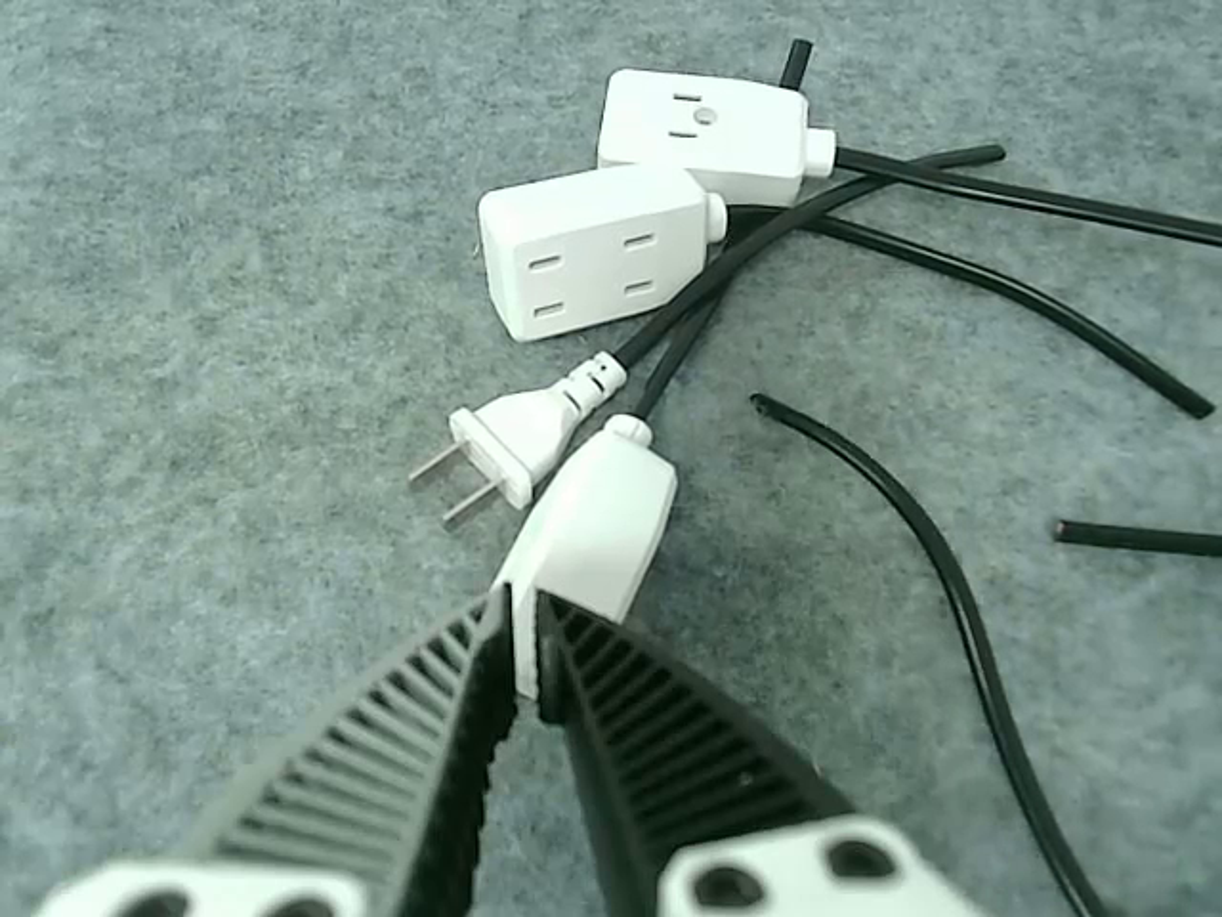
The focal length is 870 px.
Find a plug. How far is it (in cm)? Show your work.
Pixel: (739, 134)
Opposite edges: (603, 123), (833, 156)
Apparent span = √((833 - 603)² + (156 - 123)²) = 232 px
Actual span ≈ 5.3 cm
Distance = focal length · actual span / apparent span = 870 · 5.3 / 232 = 19.9 cm
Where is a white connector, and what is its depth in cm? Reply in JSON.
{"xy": [516, 438], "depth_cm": 17.6}
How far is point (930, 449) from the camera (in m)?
0.19
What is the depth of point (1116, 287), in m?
0.20
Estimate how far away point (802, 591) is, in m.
0.18
